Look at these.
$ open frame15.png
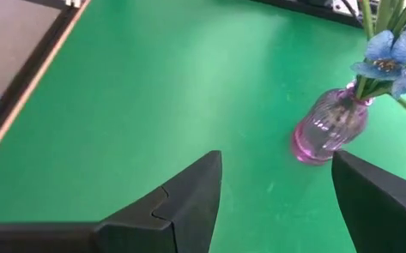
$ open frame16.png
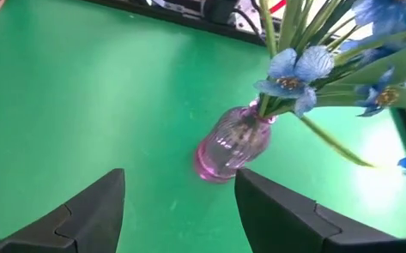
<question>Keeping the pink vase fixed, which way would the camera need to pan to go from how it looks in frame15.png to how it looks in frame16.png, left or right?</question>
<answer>Right.</answer>
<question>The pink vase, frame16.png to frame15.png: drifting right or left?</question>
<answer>Right.</answer>
